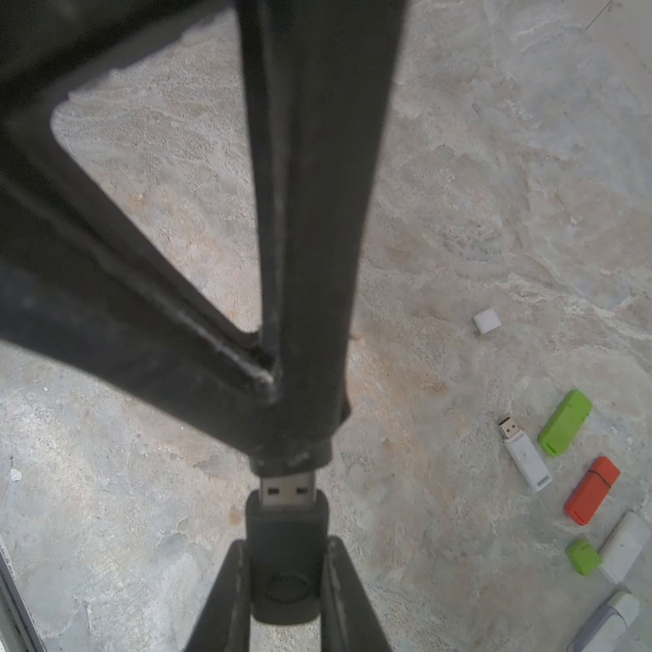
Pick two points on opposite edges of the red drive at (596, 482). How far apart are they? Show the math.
Physical size: about 5.6 cm
Edge pixels: (573, 520), (610, 461)
Size in the image = sqrt((610 - 573)^2 + (520 - 461)^2) = 70 px
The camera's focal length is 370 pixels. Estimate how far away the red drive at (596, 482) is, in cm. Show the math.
Depth = focal length * physical size / size in the image = 370 * 5.6 / 70 = 29.6 cm
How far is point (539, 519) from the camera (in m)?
0.29
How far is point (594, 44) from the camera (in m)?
0.40
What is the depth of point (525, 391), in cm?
31.0
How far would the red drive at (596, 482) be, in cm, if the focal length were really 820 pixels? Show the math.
Depth = focal length * physical size / size in the image = 820 * 5.6 / 70 = 65.6 cm
